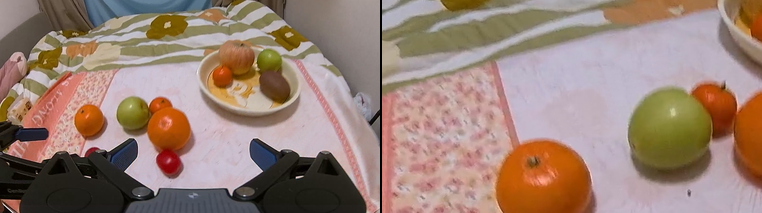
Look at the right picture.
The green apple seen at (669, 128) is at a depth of 9.7 inches.
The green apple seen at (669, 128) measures 2.2 inches across.
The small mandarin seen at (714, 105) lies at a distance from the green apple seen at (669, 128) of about 2.0 inches.
